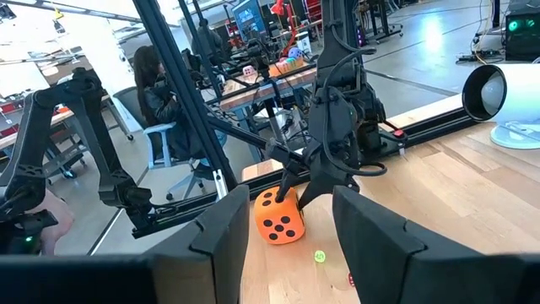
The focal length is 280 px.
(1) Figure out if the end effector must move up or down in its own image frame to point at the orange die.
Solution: down
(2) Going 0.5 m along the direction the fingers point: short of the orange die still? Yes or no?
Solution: no
